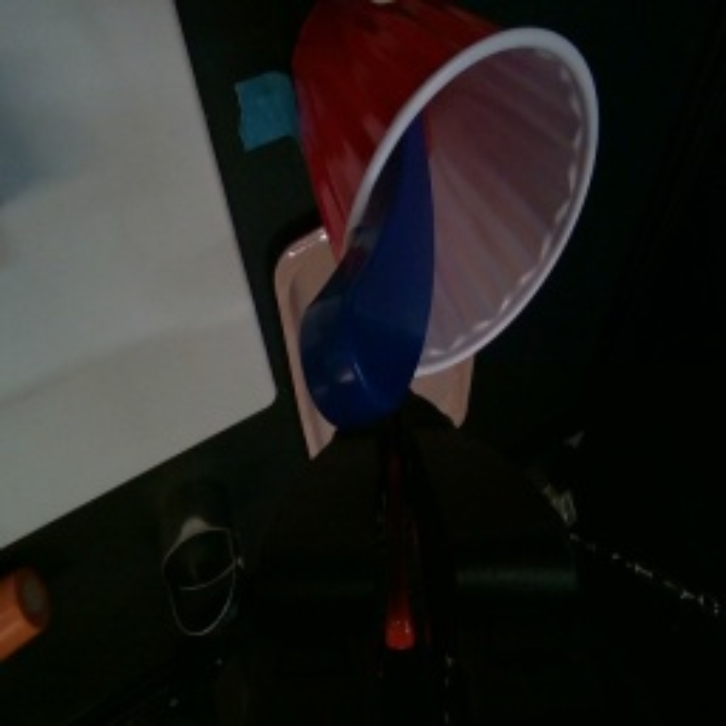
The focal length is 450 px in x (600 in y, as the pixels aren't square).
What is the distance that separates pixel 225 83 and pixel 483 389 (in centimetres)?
32.0

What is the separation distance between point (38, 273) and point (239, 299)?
0.094 meters

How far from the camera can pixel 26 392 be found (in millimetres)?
227

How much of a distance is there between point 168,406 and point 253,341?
60 millimetres

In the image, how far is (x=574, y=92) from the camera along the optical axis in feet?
0.445

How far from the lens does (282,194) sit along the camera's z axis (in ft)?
0.767

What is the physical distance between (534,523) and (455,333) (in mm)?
120

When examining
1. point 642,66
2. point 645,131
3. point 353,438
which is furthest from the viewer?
point 645,131

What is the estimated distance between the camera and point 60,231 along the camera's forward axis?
194 millimetres

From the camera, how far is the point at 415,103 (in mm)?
114

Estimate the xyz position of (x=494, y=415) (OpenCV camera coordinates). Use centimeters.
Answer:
(13.9, 4.1, 47.6)

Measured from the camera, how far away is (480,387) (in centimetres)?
43.2

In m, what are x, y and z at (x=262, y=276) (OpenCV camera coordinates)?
(-0.059, -0.038, 0.255)

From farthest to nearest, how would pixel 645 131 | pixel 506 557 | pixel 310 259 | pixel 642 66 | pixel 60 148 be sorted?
pixel 645 131 > pixel 642 66 > pixel 310 259 > pixel 60 148 > pixel 506 557

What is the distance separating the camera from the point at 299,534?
7.5 centimetres

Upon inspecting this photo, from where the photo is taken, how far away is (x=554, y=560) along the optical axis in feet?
0.234

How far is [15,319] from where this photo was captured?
0.205m

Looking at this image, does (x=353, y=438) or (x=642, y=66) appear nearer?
(x=353, y=438)

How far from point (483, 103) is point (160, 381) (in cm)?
20.7

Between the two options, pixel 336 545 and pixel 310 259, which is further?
pixel 310 259

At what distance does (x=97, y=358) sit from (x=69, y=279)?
40mm

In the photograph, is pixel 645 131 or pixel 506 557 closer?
pixel 506 557

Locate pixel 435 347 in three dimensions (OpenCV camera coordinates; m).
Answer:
(0.029, -0.005, 0.186)
